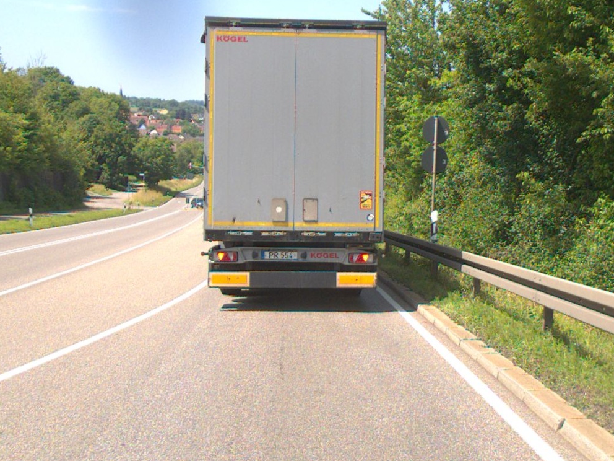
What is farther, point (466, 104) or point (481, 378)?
point (466, 104)

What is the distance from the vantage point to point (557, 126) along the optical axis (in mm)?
20928

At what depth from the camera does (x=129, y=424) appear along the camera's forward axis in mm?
7088

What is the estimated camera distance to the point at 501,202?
22.9 meters

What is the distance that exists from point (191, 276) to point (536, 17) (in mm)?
8347

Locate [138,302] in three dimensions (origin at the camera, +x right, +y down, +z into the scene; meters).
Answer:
(-2.56, 1.04, 15.33)

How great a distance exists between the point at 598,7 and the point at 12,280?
38.2 ft

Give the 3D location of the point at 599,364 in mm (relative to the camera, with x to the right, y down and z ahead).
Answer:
(2579, 1125, 8772)

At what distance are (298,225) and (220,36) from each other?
8.99 feet

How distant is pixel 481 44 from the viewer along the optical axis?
72.7ft

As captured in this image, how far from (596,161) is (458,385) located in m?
10.6

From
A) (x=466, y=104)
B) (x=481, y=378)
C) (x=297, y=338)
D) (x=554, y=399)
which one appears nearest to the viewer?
(x=554, y=399)

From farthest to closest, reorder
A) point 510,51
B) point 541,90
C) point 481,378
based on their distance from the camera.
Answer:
1. point 510,51
2. point 541,90
3. point 481,378

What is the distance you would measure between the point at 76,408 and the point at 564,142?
15.1 meters

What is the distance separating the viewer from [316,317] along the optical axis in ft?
44.6

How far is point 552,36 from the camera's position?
17138mm

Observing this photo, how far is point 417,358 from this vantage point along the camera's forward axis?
32.6 feet

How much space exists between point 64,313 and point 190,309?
1766mm

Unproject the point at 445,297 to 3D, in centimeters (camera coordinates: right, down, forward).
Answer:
(204, 94, 1464)

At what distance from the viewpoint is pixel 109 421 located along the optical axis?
7173mm

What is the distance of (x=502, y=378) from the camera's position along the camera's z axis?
8.72 metres

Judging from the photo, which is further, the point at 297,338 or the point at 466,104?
the point at 466,104

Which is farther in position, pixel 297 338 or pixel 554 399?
pixel 297 338
